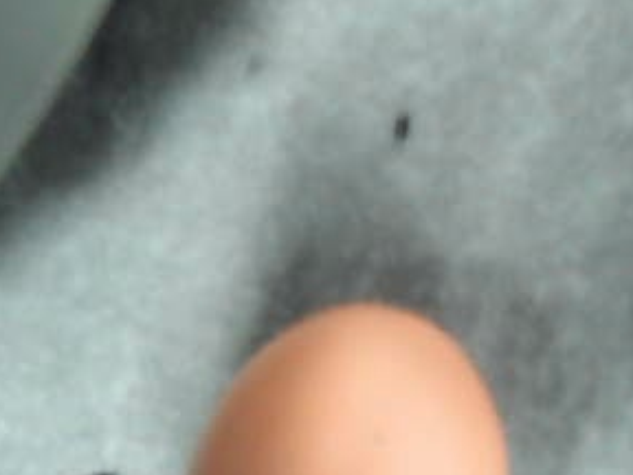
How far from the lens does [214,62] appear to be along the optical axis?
15.6cm

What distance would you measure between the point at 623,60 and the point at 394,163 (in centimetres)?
3.7

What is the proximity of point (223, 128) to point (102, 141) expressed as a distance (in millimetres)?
19

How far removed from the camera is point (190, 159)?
157 millimetres

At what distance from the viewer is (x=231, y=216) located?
0.510ft

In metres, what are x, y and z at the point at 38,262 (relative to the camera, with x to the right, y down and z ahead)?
(-0.044, 0.004, 0.161)

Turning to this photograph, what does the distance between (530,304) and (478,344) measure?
0.033ft

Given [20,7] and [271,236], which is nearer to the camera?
[20,7]

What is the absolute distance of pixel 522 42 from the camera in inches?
5.81

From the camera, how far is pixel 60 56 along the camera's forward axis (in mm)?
131

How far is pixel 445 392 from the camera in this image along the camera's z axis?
0.404 ft

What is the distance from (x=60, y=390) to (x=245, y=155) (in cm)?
4.8

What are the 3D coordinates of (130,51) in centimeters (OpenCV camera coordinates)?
(-2.8, -2.8, 15.8)

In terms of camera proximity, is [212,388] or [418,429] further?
[212,388]

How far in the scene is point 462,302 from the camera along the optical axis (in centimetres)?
14.9

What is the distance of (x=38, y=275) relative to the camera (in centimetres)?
16.1

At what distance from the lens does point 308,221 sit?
15.3 cm

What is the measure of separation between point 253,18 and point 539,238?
0.180 feet

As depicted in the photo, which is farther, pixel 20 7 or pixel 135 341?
pixel 135 341

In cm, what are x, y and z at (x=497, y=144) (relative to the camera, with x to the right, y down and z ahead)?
(2.7, -1.4, 14.8)

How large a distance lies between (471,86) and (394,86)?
0.038 feet
